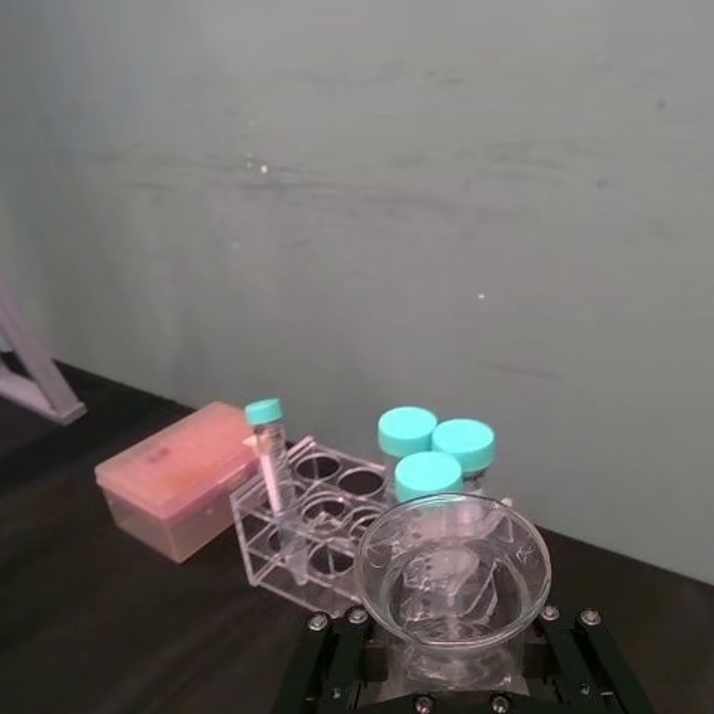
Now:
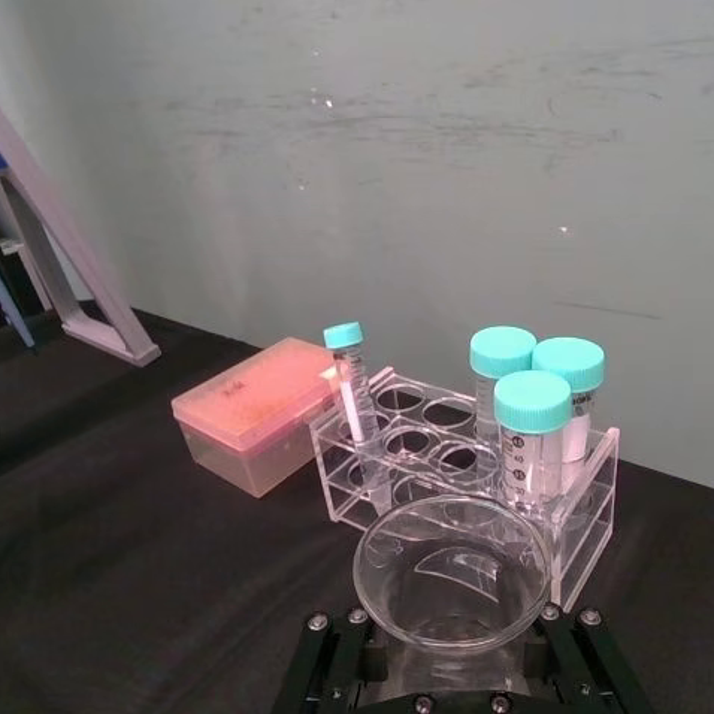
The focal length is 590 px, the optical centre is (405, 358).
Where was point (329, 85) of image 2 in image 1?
[264, 153]
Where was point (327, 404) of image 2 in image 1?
[251, 470]
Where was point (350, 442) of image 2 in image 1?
[268, 512]
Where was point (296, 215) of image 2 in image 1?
[229, 271]
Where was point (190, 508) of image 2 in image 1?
[110, 575]
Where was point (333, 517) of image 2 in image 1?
[252, 582]
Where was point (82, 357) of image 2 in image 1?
[3, 415]
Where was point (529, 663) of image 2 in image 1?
on the gripper
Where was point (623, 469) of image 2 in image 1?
hidden
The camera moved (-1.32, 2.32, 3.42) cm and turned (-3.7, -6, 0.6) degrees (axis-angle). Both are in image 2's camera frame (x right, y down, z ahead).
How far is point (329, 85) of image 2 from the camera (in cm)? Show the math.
In image 1: (264, 153)
Lens distortion: small
Corrected for the turn = (264, 153) rotated by (3.7, 6, -0.6) degrees = (323, 115)
Shift in y = 115 - 85 = 30 px
Pixels from centre = 115 - 358 = -243 px
Depth = (focal length * move down - pixels from centre * move ahead) / shift = (590 * 2.32 - (-243) * 3.42) / 30 = (1368.8 - (-831.06)) / 30 = 2199.86 / 30 = 73.3 cm
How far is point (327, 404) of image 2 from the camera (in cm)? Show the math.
In image 1: (251, 470)
Lens distortion: small
Corrected for the turn = (251, 470) rotated by (3.7, 6, -0.6) degrees = (318, 430)
Shift in y = 430 - 404 = 26 px
Pixels from centre = 430 - 358 = 72 px
Depth = (focal length * move down - pixels from centre * move ahead) / shift = (590 * 2.32 - 72 * 3.42) / 26 = (1368.8 - 246.24) / 26 = 1122.56 / 26 = 43.2 cm
